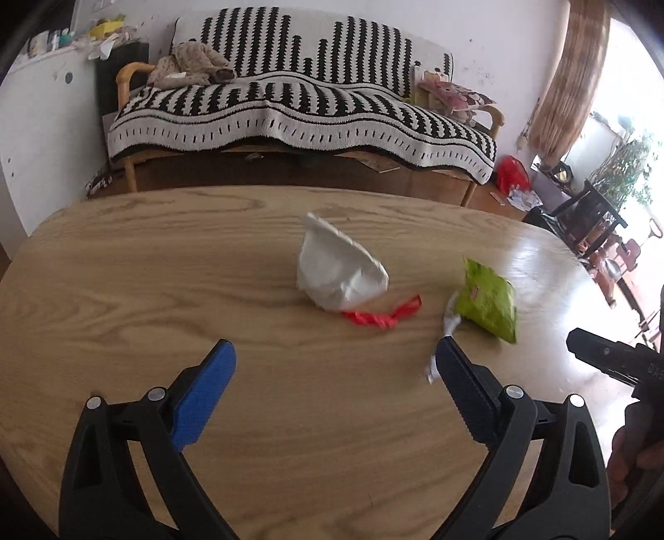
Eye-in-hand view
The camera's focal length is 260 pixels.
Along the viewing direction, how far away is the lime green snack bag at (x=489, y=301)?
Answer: about 21.3 cm
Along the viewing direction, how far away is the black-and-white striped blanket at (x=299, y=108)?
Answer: about 72.2 cm
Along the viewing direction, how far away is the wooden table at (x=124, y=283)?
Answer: about 18.7 cm
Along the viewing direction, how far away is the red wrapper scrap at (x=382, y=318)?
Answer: about 20.9 cm
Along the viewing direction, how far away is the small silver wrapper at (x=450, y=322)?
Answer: about 21.6 cm
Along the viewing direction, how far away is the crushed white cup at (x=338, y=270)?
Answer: about 18.6 cm
